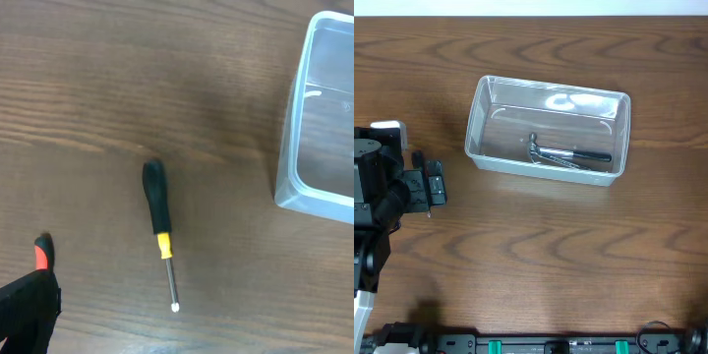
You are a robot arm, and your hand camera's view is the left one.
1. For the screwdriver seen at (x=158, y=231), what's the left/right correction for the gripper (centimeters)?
left: 5.5
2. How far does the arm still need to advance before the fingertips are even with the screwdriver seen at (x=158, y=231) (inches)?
7.3
